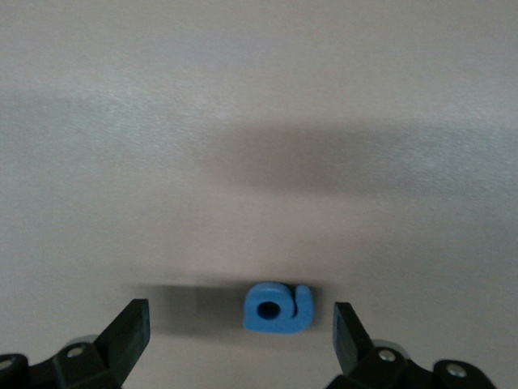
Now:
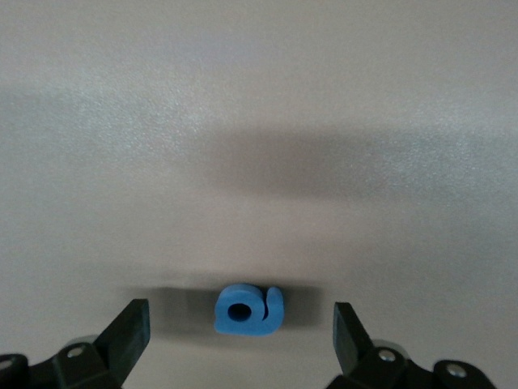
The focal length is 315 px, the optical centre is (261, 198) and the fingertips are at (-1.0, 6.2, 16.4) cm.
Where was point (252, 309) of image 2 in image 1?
[281, 308]
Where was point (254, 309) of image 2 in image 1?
[283, 307]
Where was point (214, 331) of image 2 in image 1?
[240, 329]
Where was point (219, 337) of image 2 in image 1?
[241, 336]
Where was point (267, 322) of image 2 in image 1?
[296, 321]
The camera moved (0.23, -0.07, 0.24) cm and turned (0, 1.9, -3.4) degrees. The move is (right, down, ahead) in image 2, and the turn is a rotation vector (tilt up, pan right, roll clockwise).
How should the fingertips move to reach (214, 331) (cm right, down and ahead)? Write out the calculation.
Match in image 1: (240, 329)
Lens distortion: small
Corrected for the turn = (240, 329) rotated by (0, -1.9, 3.4) degrees = (222, 328)
Disparity in x = 222 - 214 = 8 px, too small to triangulate
Estimated depth ~ 16.3 cm
Right of the camera = (x - centre x) * depth / focal length = (214 - 261) * 16.3 / 315 = -2.4 cm
Down from the camera = (y - centre y) * depth / focal length = (331 - 198) * 16.3 / 315 = 6.9 cm
From the fingertips = (right, down, depth) - fingertips = (-2.4, 6.9, 16.3) - (-1.0, 6.2, 16.4) = (-1.4, 0.7, -0.1) cm
Is that point where the fingertips would close? yes
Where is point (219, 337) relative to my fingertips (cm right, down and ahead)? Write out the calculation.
Match in image 1: (241, 336)
Lens distortion: small
Corrected for the turn = (241, 336) rotated by (0, -1.9, 3.4) degrees = (222, 335)
Disparity in x = 222 - 219 = 3 px, too small to triangulate
Estimated depth ~ 16.4 cm
Right of the camera = (x - centre x) * depth / focal length = (219 - 261) * 16.4 / 315 = -2.2 cm
Down from the camera = (y - centre y) * depth / focal length = (337 - 198) * 16.4 / 315 = 7.2 cm
From the fingertips = (right, down, depth) - fingertips = (-2.2, 7.2, 16.4) - (-1.0, 6.2, 16.4) = (-1.2, 1.0, 0.0) cm
Is that point where the fingertips would close? maybe
